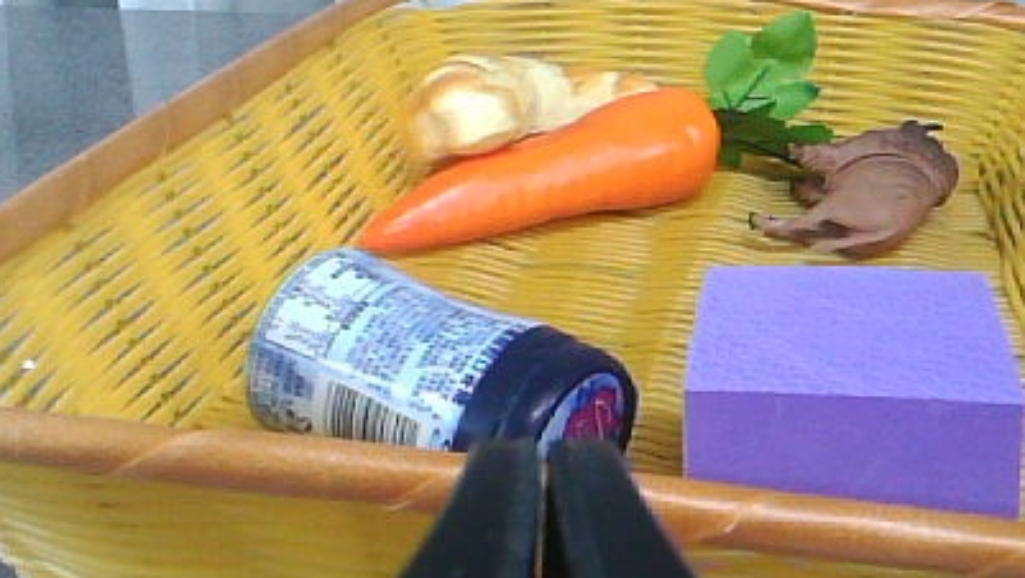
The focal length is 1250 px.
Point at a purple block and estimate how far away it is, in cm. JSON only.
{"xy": [852, 382], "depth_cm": 22.5}
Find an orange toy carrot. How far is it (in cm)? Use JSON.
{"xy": [642, 152], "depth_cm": 44.2}
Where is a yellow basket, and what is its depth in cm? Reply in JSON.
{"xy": [42, 372], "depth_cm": 28.1}
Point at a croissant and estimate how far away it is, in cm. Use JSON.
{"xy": [479, 103], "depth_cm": 43.5}
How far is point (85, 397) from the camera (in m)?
0.291
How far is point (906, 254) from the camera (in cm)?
42.4
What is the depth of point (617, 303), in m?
0.397
